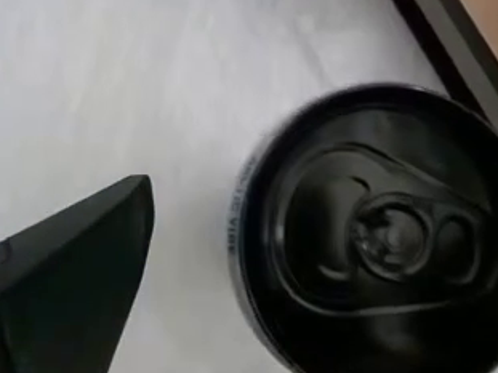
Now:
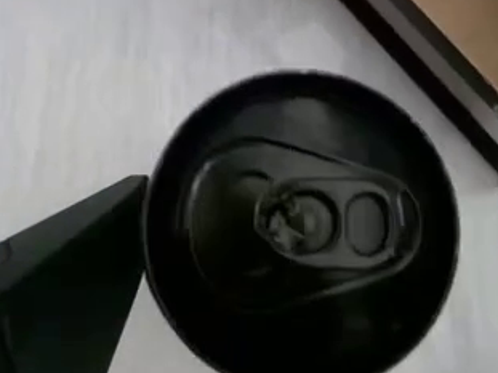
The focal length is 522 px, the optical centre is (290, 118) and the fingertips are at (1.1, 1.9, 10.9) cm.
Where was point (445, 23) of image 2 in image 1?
out of view
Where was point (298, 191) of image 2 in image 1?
[394, 204]
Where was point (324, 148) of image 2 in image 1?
[423, 167]
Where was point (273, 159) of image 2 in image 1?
[374, 168]
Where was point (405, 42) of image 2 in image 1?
[456, 67]
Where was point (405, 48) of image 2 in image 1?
[457, 75]
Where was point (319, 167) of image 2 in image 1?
[417, 185]
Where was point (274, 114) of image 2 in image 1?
[380, 125]
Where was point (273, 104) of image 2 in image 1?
[380, 115]
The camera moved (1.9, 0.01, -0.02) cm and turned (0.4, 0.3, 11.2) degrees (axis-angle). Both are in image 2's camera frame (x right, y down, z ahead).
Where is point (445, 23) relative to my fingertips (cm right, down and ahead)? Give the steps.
Match in image 1: out of view, so can't triangulate
Depth: about 22.7 cm
Right of the camera = (x - centre x) * depth / focal length = (445 - 290) * 22.7 / 522 = 6.7 cm
Down from the camera = (y - centre y) * depth / focal length = (23 - 118) * 22.7 / 522 = -4.1 cm
From the fingertips = (right, down, depth) - fingertips = (6.7, -4.1, 22.7) - (1.1, 1.9, 10.9) = (5.6, -6.0, 11.8) cm
If I closed now, would that point be between the fingertips? no
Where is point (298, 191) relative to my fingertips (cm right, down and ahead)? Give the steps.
Match in image 1: (394, 204)
Lens distortion: small
Corrected for the turn = (394, 204) rotated by (-0.4, -0.3, -11.2) degrees = (406, 186)
Disparity in x = 406 - 298 = 108 px
Pixels from centre = 406 - 290 = 116 px
Depth = (focal length * move right - pixels from centre * move ahead) / disparity = (522 * 1.9 - 116 * (-0.02)) / 108 = (991.8 - (-2.32)) / 108 = 994.12 / 108 = 9.2 cm
Right of the camera = (x - centre x) * depth / focal length = (298 - 290) * 9.2 / 522 = 0.1 cm
Down from the camera = (y - centre y) * depth / focal length = (191 - 118) * 9.2 / 522 = 1.3 cm
From the fingertips = (right, down, depth) - fingertips = (0.1, 1.3, 9.2) - (1.1, 1.9, 10.9) = (-1.0, -0.6, -1.7) cm
If I closed now, would that point be between the fingertips? maybe
